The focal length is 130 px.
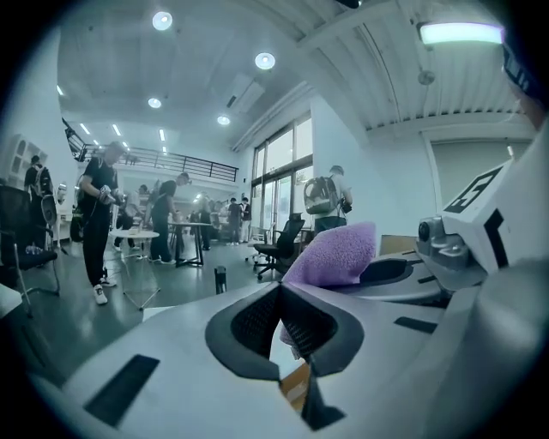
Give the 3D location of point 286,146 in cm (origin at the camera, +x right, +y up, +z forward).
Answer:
(35.3, 241.5, 398.2)

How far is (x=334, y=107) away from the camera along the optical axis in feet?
4.266

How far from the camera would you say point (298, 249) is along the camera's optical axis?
2.392 m

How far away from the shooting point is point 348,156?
2.164 m

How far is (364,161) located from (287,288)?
2.672 metres

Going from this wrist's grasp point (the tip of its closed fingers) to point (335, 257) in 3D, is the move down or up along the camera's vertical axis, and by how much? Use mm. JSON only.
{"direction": "up", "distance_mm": 22}

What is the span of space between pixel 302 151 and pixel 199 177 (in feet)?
13.232

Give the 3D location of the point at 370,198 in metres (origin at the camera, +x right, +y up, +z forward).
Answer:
(1.610, 0.344, 1.914)

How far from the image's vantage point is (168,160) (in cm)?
386.1

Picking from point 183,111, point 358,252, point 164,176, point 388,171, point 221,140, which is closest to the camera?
point 358,252

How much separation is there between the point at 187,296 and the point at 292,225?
1771 mm

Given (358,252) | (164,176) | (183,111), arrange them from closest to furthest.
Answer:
(358,252) < (183,111) < (164,176)

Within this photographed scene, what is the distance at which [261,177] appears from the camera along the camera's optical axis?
15.862 feet

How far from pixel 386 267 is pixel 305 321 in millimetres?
101

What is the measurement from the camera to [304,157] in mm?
3297

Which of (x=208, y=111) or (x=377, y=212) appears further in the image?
(x=208, y=111)

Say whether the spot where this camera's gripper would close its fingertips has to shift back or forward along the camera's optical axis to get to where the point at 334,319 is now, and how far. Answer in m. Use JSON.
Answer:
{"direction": "back", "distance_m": 0.059}

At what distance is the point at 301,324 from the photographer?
0.072m

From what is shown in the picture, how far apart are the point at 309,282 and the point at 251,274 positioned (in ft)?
6.658

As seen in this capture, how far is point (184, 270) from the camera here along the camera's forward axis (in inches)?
66.97

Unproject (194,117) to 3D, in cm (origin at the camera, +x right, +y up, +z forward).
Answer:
(-285.2, 358.4, 342.5)

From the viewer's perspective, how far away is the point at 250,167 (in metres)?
5.518

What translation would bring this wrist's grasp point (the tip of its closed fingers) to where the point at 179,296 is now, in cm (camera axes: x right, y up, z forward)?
(-101.2, -76.3, 95.0)

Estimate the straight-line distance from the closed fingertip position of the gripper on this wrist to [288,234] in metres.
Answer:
1.956

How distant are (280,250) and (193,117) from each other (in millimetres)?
5240

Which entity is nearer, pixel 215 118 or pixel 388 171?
pixel 388 171

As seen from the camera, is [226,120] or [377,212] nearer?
[377,212]
